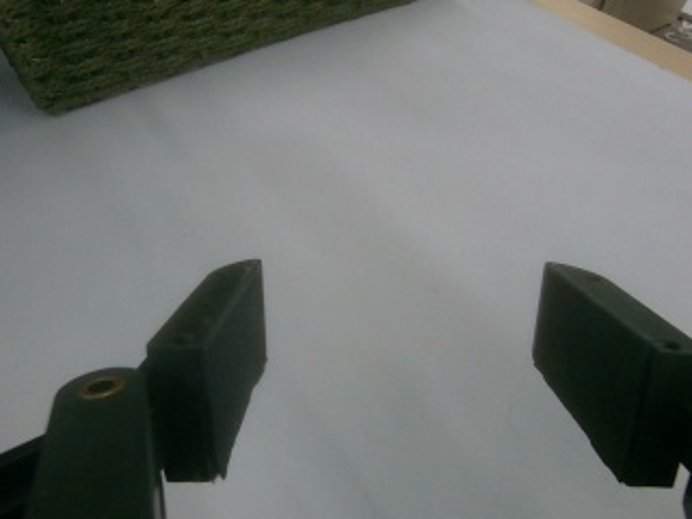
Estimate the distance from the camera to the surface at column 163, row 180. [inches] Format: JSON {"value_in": 11.0}
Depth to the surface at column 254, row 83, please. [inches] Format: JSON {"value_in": 13.6}
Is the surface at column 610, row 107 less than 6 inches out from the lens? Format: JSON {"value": false}
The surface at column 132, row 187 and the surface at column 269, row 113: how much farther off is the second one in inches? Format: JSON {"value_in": 1.8}
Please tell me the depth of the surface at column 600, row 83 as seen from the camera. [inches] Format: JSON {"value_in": 14.1}
